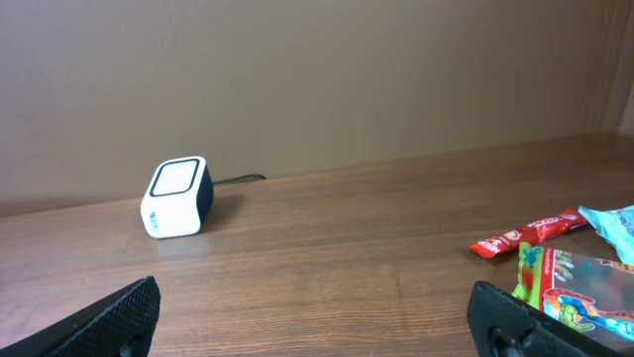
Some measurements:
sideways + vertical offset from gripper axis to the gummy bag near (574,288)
Right by 218 mm, down by 125 mm.

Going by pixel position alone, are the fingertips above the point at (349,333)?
Yes.

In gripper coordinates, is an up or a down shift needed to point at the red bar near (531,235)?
Down.

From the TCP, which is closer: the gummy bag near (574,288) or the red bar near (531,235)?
The gummy bag.

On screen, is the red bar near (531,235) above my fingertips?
Yes.

